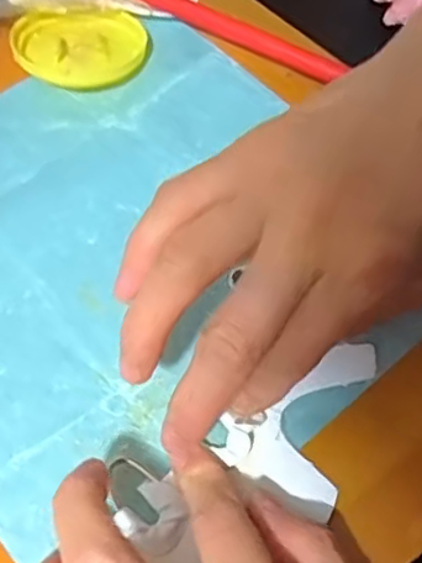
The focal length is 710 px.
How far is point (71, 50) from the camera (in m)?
0.351
